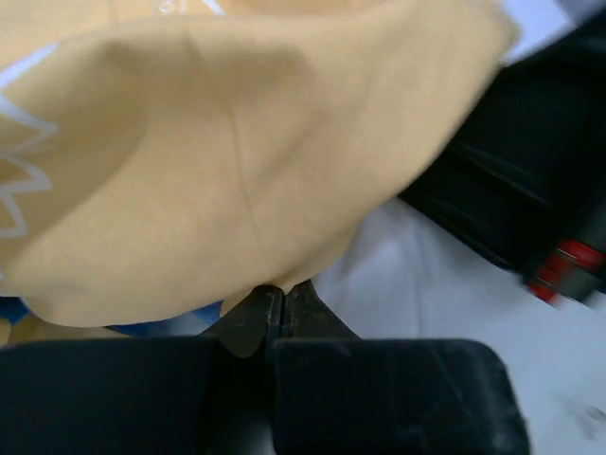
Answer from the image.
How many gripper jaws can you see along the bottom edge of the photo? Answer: You can see two gripper jaws.
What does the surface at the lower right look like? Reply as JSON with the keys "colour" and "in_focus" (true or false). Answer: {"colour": "white", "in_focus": false}
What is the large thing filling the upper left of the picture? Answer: A pale yellow cloth with white markings
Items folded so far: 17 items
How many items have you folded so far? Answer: 17 items
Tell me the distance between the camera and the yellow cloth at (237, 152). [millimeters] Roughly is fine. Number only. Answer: 113
